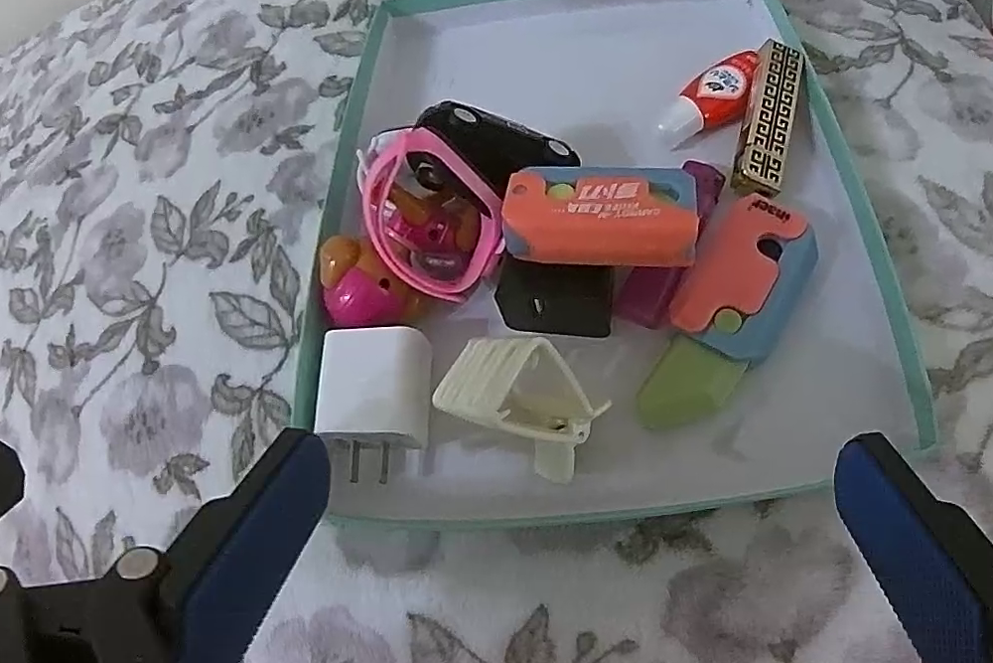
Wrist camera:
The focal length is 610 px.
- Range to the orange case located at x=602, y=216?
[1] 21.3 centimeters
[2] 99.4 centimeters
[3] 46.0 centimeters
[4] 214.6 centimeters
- 1
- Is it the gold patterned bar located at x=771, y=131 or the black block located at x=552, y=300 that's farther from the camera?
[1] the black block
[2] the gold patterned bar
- 2
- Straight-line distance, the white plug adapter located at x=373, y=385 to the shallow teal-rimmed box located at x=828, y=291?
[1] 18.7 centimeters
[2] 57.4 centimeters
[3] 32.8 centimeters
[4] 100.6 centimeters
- 1
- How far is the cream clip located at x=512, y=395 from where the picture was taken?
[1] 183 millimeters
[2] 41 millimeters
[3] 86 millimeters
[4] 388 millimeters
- 1
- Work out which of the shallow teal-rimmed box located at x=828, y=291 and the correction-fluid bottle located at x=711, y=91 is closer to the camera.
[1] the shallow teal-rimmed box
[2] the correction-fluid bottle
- 1
